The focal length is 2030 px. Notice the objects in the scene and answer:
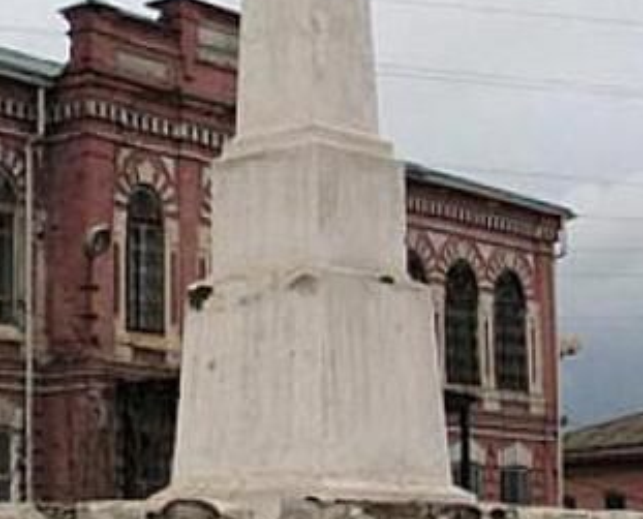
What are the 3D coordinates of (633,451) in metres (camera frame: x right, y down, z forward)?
(7.76, 4.77, 50.67)

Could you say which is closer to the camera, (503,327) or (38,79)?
(38,79)

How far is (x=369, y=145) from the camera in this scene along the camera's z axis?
14.8 metres

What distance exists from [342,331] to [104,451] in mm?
19163

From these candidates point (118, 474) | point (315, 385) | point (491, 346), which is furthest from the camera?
point (491, 346)

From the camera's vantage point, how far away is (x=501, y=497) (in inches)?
1676

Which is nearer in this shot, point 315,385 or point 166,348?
point 315,385

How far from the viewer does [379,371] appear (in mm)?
14142

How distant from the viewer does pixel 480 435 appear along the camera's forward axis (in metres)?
42.0

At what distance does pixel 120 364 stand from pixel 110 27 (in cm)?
555

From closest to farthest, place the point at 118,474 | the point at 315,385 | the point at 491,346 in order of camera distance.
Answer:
the point at 315,385
the point at 118,474
the point at 491,346

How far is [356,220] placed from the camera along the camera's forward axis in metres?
14.5

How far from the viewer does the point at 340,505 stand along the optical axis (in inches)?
516

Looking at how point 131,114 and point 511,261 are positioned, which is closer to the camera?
point 131,114

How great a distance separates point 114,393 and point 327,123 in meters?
18.7

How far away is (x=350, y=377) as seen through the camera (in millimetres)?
13932

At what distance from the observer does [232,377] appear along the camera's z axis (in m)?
14.2

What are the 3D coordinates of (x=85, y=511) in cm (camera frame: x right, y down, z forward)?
(-161, 172, 1397)

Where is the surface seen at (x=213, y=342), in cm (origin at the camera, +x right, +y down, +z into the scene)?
(-76, 58, 1435)

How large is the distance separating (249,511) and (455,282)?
1151 inches

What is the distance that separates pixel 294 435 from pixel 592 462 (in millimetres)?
38597

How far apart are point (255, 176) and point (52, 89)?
63.4 ft

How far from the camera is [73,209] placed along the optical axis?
33.0m
